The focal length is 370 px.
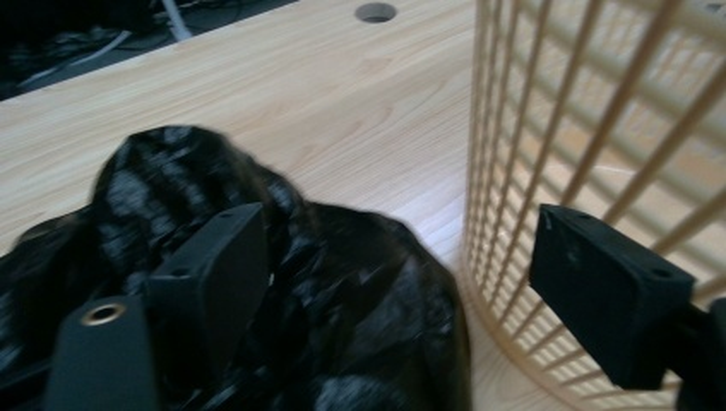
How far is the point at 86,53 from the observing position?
155.7cm
